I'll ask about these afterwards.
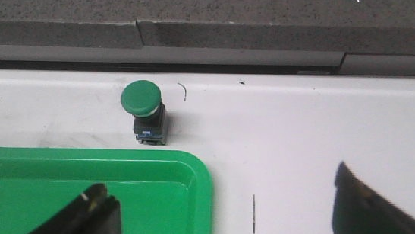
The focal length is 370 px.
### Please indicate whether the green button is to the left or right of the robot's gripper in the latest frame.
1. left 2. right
1

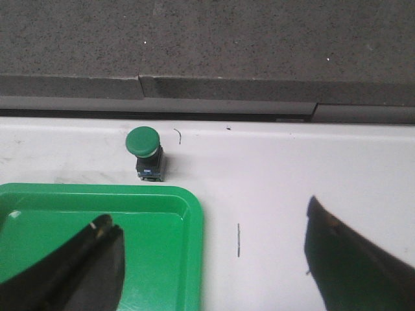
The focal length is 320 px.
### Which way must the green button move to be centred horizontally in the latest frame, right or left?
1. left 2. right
2

